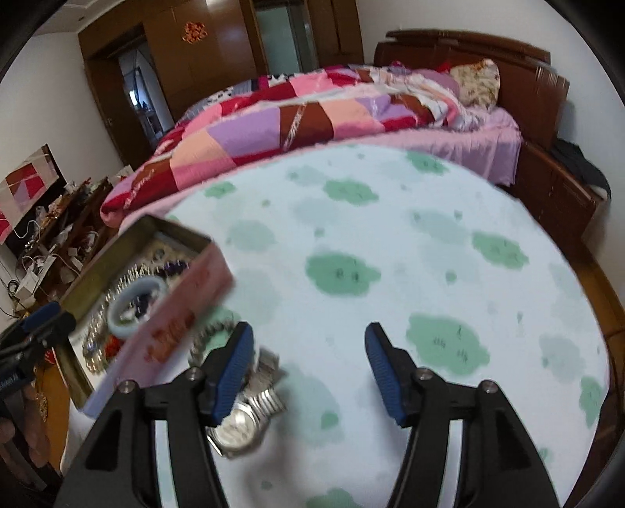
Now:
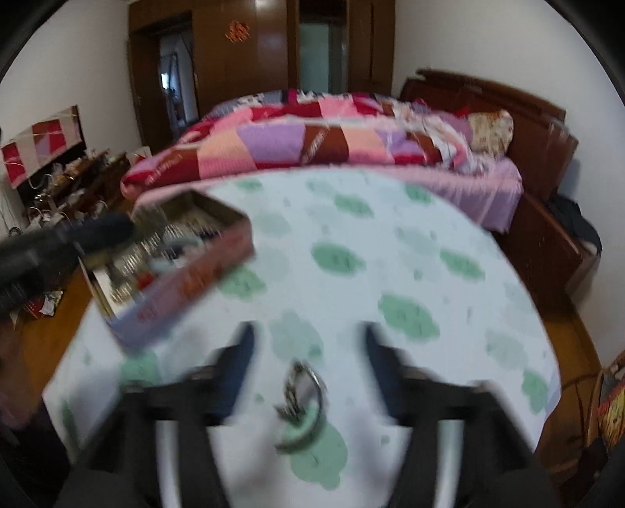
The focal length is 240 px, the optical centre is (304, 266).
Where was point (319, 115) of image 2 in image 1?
[293, 95]
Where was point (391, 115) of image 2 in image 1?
[370, 81]
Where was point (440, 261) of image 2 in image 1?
[473, 250]
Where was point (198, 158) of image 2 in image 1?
[171, 169]
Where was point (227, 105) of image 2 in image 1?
[198, 106]
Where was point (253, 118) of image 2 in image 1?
[223, 113]
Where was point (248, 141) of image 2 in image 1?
[221, 138]
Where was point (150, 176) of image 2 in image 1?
[128, 199]
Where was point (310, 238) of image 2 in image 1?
[302, 247]
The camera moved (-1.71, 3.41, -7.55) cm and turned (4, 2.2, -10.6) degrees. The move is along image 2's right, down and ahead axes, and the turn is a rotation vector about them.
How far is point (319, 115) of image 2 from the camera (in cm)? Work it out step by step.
Same point in image 1: (293, 95)
Lens distortion: too large to triangulate
Estimated depth ≈ 95.8 cm
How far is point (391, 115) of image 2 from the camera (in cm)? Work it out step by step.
Same point in image 1: (370, 81)
Lens distortion: too large to triangulate
Estimated depth ≈ 111.8 cm
